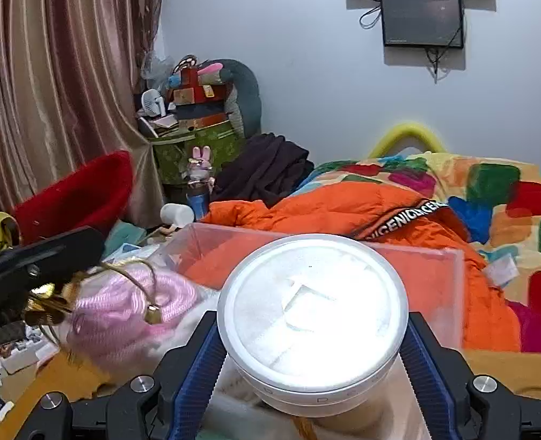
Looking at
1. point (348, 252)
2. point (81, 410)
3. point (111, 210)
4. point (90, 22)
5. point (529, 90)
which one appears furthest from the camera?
point (90, 22)

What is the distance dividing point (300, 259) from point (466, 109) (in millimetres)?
1609

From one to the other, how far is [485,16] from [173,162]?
1.76 meters

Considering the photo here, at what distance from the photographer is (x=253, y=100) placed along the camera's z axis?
1756 mm

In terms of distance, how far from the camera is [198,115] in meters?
1.71

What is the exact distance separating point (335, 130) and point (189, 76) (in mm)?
839

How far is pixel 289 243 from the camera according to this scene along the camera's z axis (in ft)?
0.40

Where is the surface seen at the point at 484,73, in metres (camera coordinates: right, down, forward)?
(0.967, -0.700, 1.195)

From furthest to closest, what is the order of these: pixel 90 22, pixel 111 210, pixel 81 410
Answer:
pixel 90 22, pixel 111 210, pixel 81 410

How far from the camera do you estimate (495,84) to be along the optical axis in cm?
119.0

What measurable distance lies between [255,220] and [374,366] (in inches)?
16.01

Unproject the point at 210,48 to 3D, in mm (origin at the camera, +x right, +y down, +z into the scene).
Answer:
(-396, -1055, 1841)

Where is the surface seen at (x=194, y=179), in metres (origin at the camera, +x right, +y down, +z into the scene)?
(-0.275, -0.146, 1.166)

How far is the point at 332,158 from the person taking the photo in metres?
1.80

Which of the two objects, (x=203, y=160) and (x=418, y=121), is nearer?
(x=203, y=160)

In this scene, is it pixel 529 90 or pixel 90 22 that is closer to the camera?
pixel 529 90

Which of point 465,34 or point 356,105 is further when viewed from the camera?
point 356,105

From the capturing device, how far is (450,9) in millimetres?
1093

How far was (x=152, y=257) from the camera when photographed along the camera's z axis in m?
0.28

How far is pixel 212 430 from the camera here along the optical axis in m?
0.19

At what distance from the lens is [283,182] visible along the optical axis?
3.520 feet

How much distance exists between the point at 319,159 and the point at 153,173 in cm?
95.5

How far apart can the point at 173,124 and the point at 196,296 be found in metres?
1.71
